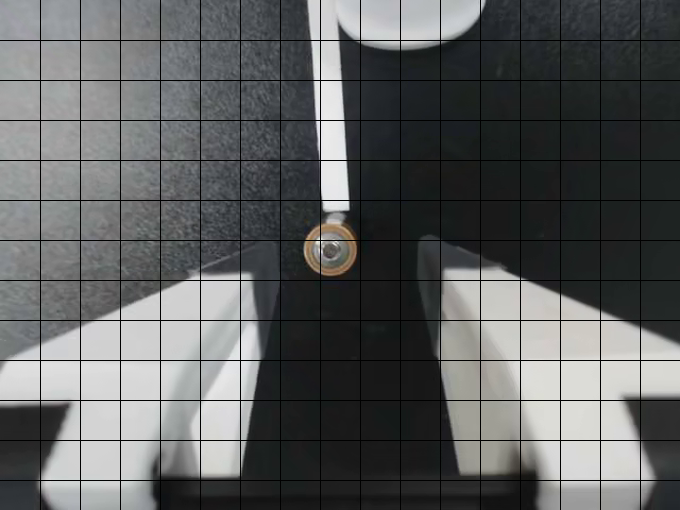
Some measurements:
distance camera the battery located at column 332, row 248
7.0 inches
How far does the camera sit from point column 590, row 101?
8.4 inches
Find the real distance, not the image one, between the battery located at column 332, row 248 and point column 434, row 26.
3.0 inches
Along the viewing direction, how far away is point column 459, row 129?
8.5 inches
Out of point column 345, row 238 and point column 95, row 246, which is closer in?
point column 345, row 238
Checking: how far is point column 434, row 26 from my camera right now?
7.9 inches
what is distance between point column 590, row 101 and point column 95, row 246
6.6 inches
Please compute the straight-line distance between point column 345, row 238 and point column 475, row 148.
2.5 inches
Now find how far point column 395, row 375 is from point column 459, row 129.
3.3 inches
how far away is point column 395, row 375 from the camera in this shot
9.0 inches
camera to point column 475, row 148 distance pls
8.5 inches
